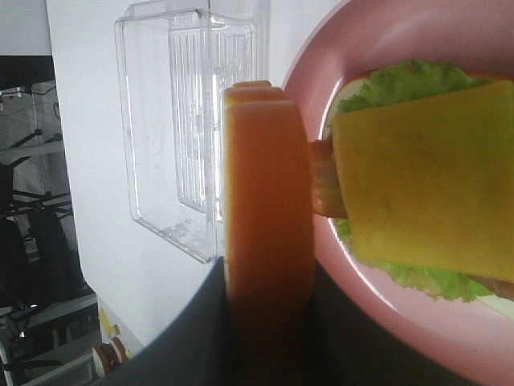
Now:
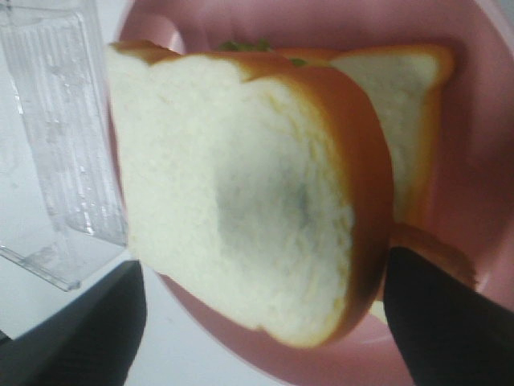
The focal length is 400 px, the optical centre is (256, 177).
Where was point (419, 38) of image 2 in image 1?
out of view
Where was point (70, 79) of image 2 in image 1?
[230, 80]
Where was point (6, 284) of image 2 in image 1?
[121, 254]
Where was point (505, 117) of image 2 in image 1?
out of view
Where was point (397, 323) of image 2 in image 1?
on the gripper
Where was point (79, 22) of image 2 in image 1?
[251, 32]
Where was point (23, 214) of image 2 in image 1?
[159, 192]
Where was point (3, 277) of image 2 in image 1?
[119, 247]
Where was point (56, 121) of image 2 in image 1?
[207, 115]
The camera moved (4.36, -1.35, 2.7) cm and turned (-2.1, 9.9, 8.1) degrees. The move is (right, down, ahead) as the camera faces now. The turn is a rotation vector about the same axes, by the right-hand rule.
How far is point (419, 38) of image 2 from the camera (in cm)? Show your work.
Same point in image 1: out of view, so can't triangulate
Estimated depth: about 13.6 cm
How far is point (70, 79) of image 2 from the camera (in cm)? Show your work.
Same point in image 1: (230, 80)
Lens distortion: small
Corrected for the turn = (230, 80) rotated by (2.1, -9.9, -8.1) degrees = (143, 71)
Disparity in x = 143 - 70 = 73 px
Pixels from centre = 143 - 256 = -113 px
Depth = (focal length * move right - pixels from centre * move ahead) / disparity = (400 * 4.36 - (-113) * 2.7) / 73 = (1744 - (-305.1)) / 73 = 2049.1 / 73 = 28.1 cm
